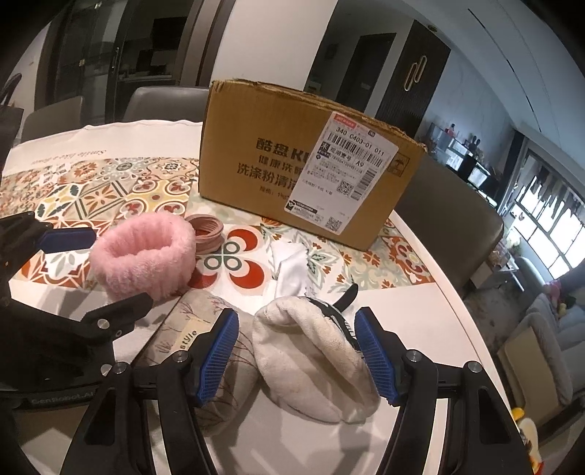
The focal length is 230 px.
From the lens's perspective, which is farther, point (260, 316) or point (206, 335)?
point (260, 316)

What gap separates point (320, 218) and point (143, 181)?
0.827 feet

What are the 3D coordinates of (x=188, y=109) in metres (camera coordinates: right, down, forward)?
(-0.319, -0.423, 0.514)

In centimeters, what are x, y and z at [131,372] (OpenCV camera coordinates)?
(-6.4, 4.7, 6.1)

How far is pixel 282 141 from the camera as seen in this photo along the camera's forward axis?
7.93 inches

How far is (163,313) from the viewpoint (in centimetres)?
14.7

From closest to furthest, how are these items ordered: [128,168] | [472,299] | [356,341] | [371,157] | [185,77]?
[356,341], [371,157], [128,168], [185,77], [472,299]

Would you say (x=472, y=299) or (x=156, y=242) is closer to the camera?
(x=156, y=242)

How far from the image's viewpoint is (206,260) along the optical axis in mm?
198

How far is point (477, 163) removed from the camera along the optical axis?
2535 millimetres

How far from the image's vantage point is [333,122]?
0.593 ft

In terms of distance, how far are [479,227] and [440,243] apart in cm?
9.1

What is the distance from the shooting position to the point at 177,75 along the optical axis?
102.5cm

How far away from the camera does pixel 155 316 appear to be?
5.61 inches

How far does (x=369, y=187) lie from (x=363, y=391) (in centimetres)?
18.8

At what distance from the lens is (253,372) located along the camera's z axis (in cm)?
11.6

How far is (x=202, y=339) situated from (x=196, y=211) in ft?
0.641

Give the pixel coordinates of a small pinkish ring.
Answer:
(205, 234)
